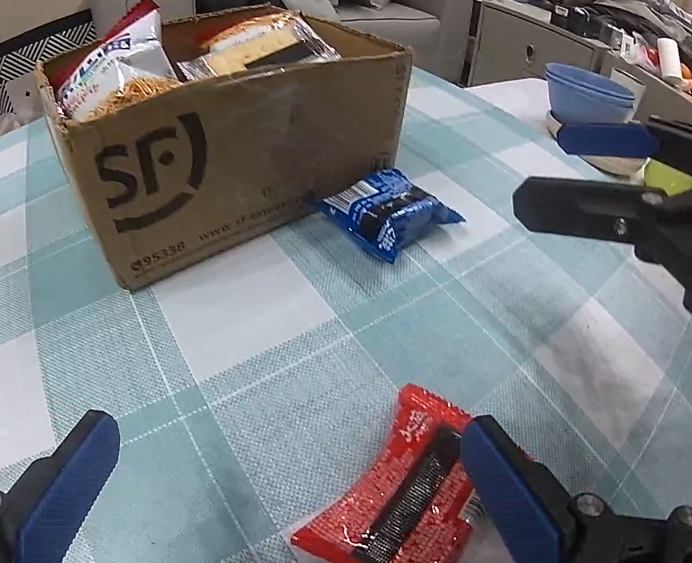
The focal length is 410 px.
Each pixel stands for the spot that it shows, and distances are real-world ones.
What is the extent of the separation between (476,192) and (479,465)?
24.2cm

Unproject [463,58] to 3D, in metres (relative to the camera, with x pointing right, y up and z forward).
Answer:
(0.555, 0.987, 1.597)

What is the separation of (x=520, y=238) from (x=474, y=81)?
1298 millimetres

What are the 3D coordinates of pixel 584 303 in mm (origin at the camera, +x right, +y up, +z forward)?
(155, -13, 234)

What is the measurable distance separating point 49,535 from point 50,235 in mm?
246

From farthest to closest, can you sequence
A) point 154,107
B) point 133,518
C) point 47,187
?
point 47,187
point 154,107
point 133,518

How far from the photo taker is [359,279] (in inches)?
9.03

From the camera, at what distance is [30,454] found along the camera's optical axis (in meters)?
0.135

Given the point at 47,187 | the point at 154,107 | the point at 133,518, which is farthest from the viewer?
the point at 47,187

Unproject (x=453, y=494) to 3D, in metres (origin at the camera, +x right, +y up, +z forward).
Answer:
(0.040, -0.074, 0.129)

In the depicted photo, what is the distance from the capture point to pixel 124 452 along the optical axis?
0.482 feet

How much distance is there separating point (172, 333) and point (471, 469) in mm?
153

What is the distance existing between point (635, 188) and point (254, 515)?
0.178 meters

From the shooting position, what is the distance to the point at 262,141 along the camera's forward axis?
20.0 centimetres

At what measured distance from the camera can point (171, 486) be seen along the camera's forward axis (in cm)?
14.1

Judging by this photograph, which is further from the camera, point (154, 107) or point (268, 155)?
point (268, 155)

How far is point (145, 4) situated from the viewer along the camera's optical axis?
175 millimetres

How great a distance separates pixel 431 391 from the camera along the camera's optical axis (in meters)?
0.185

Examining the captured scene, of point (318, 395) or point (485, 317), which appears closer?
point (318, 395)

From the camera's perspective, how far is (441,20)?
4.545 feet

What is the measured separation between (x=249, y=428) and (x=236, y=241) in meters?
0.114

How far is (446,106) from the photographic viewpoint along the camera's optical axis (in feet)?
1.372

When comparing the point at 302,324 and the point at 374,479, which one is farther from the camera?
the point at 302,324
